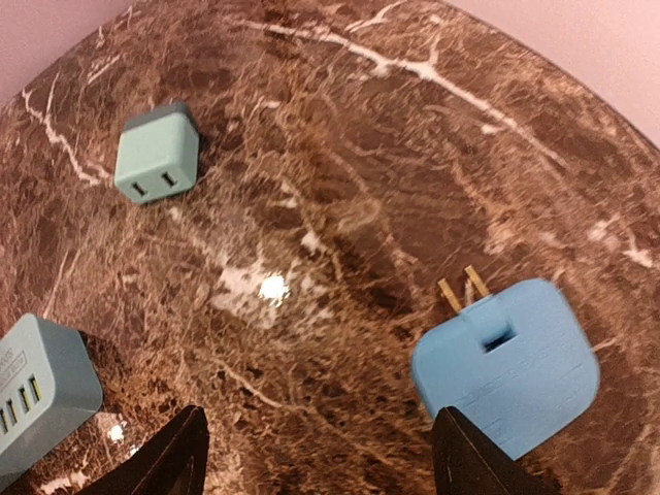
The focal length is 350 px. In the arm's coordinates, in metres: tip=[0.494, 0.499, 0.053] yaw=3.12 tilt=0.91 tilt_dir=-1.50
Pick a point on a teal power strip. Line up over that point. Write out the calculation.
Teal power strip: pixel (52, 392)
Going straight down, the gripper lands at: (331, 424)
Offset right in the image ≈ -0.110 m
Offset up in the image ≈ 0.000 m
Image right, in the arm's axes = (cos(yaw), sin(yaw)) = (cos(3.12), sin(3.12)) = (-1.000, 0.022)
Image up, in the arm's axes = (-sin(yaw), cos(yaw)) = (-0.022, -1.000)
Move = offset right · image right + offset up · image up = -0.110 · (-1.000, 0.022) + 0.000 · (-0.022, -1.000) = (0.110, -0.002) m
New position = tip + move = (0.494, 0.499) + (0.110, -0.002) = (0.604, 0.497) m
Distance to move = √(0.110² + (-0.002)²) = 0.110 m
Lined up to begin with (within 0.02 m)? 0.110 ≥ 0.02, so no
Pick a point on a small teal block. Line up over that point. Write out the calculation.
Small teal block: pixel (159, 141)
Going straight down, the gripper lands at: (331, 424)
Offset right in the image ≈ -0.082 m
Offset up in the image ≈ 0.121 m
Image right, in the arm's axes = (cos(yaw), sin(yaw)) = (cos(3.12), sin(3.12)) = (-1.000, 0.022)
Image up, in the arm's axes = (-sin(yaw), cos(yaw)) = (-0.022, -1.000)
Move = offset right · image right + offset up · image up = -0.082 · (-1.000, 0.022) + 0.121 · (-0.022, -1.000) = (0.079, -0.123) m
New position = tip + move = (0.494, 0.499) + (0.079, -0.123) = (0.573, 0.376) m
Distance to move = √(0.079² + (-0.123)²) = 0.146 m
Lined up to begin with (within 0.02 m)? 0.146 ≥ 0.02, so no
